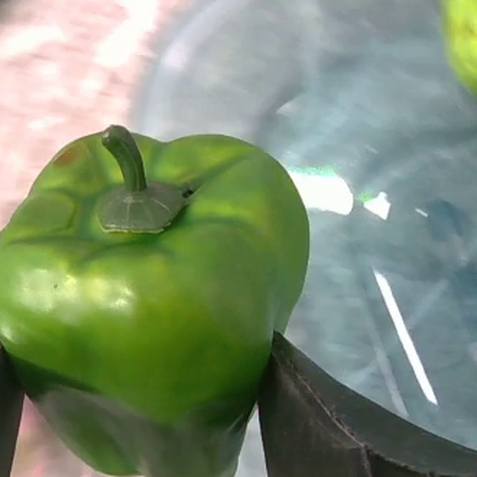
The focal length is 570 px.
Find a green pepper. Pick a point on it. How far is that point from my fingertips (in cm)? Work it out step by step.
Where the fingertips would meet: pixel (139, 342), depth ≈ 14.9 cm
Green pepper: pixel (149, 291), depth ≈ 10.8 cm
Ahead = object depth − fingertip depth = 10.8 − 14.9 = -4.1 cm
Right of the fingertips ≈ 0.3 cm
Down from the fingertips ≈ -1.5 cm
Straight-line distance = √(ahead² + right² + down²) = √((-4.1)² + 0.3² + (-1.5)²) = 4.4 cm
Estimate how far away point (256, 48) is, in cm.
34.0
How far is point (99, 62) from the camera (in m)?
0.396
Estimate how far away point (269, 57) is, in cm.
33.6
